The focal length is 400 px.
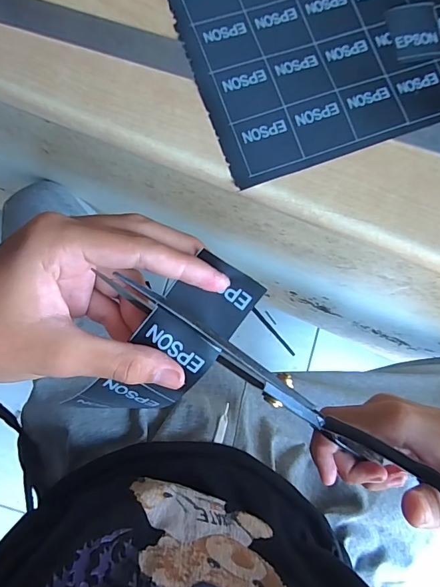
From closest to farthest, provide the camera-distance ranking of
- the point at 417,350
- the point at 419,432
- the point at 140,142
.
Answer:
1. the point at 419,432
2. the point at 140,142
3. the point at 417,350

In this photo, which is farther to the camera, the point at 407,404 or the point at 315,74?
the point at 315,74

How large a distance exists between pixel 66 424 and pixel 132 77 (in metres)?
0.324

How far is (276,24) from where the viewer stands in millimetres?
297

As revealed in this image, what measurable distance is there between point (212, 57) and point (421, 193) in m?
0.176

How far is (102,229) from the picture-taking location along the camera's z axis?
6.96 inches

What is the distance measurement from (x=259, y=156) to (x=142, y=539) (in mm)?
273

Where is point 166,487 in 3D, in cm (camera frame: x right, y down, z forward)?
(-4.3, 15.7, 32.2)

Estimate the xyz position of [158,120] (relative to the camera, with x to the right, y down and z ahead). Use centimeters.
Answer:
(-4.3, -12.0, 27.9)

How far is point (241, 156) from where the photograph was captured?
0.279m

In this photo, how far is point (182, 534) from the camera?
28.8cm

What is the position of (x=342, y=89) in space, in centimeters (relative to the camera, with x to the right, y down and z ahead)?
(8.8, -14.6, 29.1)

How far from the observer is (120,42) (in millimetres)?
285

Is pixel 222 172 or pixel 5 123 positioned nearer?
pixel 222 172

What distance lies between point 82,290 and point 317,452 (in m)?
0.179

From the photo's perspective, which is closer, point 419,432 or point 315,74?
point 419,432

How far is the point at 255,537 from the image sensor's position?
31.5 centimetres

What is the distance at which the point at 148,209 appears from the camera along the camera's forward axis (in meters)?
0.508

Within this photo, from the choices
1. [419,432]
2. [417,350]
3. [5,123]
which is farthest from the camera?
[417,350]

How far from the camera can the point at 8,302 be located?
167mm

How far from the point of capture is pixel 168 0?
29.2 centimetres

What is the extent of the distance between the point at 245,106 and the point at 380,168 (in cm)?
10.4

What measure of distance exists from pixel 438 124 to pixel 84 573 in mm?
367
